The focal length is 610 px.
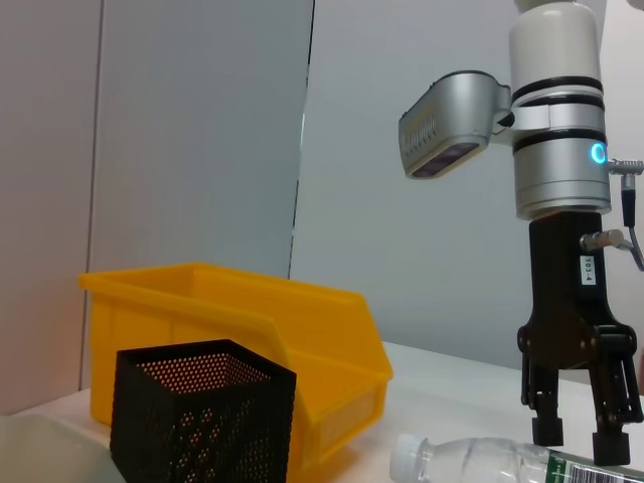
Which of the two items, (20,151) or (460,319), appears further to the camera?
(460,319)

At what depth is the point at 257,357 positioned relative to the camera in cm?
34.9

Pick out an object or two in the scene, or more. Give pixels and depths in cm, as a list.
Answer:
- bottle [473, 467]: 38.7 cm

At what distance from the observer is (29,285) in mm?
497

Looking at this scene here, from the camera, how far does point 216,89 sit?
694 millimetres

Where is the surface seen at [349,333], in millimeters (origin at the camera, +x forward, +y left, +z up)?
(504, -28, -73)

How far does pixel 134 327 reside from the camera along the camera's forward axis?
45.8 cm

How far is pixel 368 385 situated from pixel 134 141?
0.32 meters

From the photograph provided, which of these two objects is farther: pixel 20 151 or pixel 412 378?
pixel 412 378

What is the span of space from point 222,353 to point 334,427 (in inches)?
3.90

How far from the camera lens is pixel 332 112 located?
35.09 inches

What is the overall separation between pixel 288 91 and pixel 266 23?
3.98 inches

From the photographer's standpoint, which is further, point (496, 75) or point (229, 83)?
point (496, 75)

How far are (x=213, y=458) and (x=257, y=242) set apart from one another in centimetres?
53.9

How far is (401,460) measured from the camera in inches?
15.80

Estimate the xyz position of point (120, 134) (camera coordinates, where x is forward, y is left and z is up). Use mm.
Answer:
(567, 179, 102)

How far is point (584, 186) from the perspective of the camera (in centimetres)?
36.0

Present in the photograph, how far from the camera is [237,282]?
569 millimetres
